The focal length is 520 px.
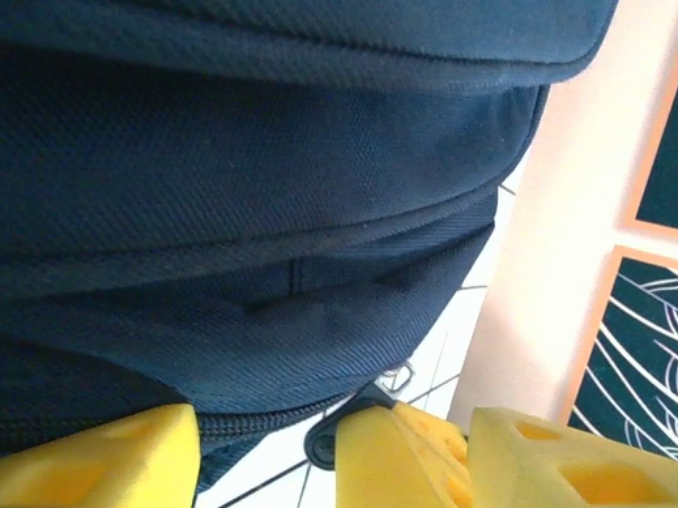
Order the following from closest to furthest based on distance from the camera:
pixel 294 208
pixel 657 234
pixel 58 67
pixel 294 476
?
pixel 58 67
pixel 294 208
pixel 294 476
pixel 657 234

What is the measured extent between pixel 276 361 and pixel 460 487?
0.065 meters

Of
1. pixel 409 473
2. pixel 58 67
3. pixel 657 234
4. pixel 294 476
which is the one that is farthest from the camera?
pixel 657 234

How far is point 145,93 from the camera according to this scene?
67mm

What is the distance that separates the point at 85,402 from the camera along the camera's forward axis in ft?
0.261

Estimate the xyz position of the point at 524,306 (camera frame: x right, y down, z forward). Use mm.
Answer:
(216, 61, 609)

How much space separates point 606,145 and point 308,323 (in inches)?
22.48

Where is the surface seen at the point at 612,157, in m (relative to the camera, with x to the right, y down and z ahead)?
(0.301, -0.107, 0.571)

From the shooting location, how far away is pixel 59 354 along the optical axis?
7.7 centimetres

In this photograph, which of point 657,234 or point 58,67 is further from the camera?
point 657,234

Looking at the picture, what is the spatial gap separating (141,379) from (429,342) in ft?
1.217

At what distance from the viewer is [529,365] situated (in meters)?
0.606

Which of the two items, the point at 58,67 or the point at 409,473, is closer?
the point at 58,67

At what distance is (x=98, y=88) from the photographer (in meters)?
0.063

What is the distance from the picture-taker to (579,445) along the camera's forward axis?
0.246 ft

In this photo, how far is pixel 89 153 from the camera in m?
0.065

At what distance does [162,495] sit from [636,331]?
59.4cm

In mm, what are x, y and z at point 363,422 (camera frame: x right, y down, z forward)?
(6, 44, 138)

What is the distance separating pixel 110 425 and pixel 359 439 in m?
0.072

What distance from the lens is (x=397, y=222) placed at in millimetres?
117

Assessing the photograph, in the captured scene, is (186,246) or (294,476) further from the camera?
(294,476)

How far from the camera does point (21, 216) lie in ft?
0.203

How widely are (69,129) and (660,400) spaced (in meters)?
0.632
